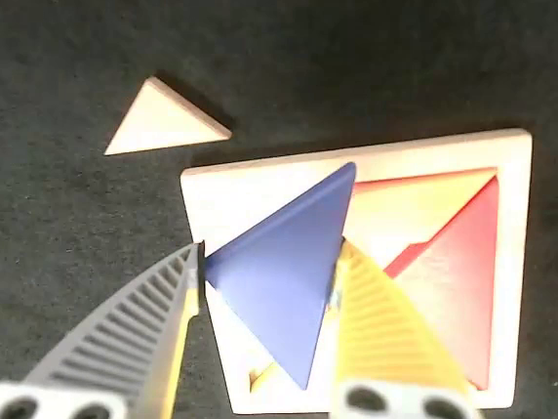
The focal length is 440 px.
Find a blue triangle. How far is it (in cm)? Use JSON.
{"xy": [272, 272], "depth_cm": 12.3}
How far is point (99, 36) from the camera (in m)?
0.151
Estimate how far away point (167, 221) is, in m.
0.176
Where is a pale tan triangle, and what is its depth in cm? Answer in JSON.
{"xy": [160, 120], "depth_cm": 15.3}
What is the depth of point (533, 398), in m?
0.189
